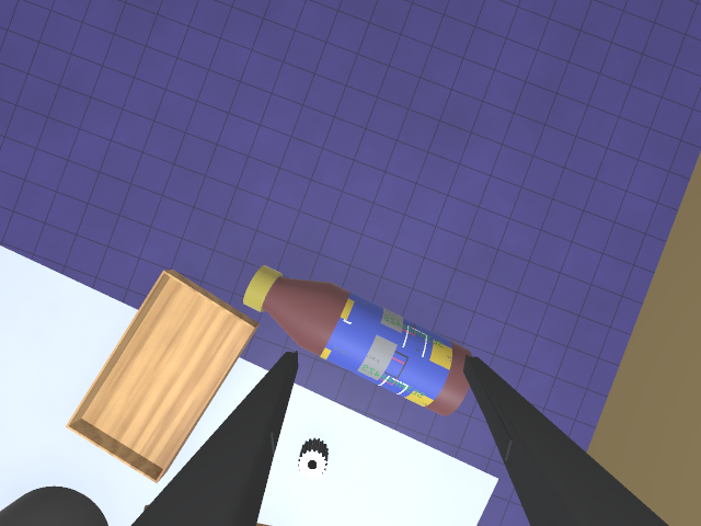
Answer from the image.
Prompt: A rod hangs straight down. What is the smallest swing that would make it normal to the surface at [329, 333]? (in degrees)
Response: 6

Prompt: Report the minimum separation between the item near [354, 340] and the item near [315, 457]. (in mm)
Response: 66

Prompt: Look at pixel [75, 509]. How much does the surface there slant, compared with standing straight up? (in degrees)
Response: 1

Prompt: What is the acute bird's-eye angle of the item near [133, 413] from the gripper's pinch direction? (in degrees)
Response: 59

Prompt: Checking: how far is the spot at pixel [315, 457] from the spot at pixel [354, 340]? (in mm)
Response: 102

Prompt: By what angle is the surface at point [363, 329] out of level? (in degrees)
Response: 22

